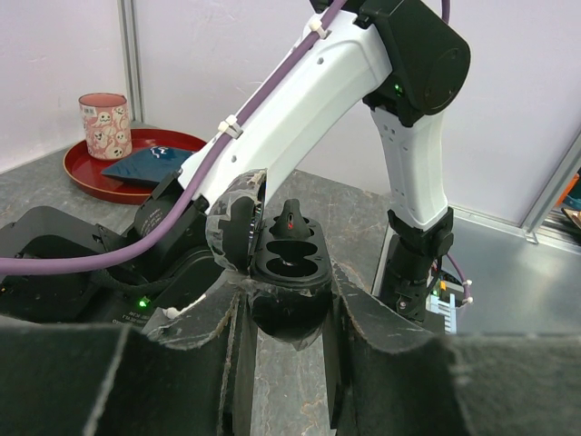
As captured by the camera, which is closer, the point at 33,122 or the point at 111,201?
the point at 111,201

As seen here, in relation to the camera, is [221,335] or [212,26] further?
[212,26]

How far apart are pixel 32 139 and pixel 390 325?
88.4cm

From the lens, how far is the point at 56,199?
61.9cm

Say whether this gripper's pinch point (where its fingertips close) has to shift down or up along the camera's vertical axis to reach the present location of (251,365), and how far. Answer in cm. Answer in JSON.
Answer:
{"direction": "down", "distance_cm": 2.4}

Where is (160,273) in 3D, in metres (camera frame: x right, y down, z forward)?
(-0.097, 0.039, 0.254)

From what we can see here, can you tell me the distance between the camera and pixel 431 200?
43.7 cm

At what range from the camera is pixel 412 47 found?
25.6 cm

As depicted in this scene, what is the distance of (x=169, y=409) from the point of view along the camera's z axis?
0.05m

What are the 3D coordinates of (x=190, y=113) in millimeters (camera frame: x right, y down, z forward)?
(-277, -276, 928)

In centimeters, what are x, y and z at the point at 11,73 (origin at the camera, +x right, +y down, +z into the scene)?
(-53.0, -27.3, 65.6)

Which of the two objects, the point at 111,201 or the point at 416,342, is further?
the point at 111,201

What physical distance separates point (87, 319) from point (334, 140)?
2.221ft

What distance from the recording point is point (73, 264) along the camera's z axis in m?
0.19

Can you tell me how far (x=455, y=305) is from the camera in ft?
1.83

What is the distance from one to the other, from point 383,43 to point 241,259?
0.21 m

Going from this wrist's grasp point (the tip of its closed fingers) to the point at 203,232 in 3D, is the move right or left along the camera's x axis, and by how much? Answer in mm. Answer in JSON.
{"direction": "left", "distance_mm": 64}

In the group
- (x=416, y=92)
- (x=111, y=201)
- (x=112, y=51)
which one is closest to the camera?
(x=416, y=92)

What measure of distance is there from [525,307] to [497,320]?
2.94 inches

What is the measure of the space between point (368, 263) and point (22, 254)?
0.50m

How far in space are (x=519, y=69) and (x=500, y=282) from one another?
1.279 feet

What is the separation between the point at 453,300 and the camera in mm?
566

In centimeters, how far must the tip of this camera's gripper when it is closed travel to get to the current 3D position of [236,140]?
13.9

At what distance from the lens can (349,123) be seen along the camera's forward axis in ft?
2.62

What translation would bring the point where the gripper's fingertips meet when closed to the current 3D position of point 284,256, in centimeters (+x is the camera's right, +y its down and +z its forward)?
(-0.2, -0.5, -2.2)

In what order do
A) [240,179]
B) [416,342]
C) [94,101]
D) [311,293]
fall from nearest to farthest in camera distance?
[416,342]
[311,293]
[240,179]
[94,101]

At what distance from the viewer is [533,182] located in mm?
734
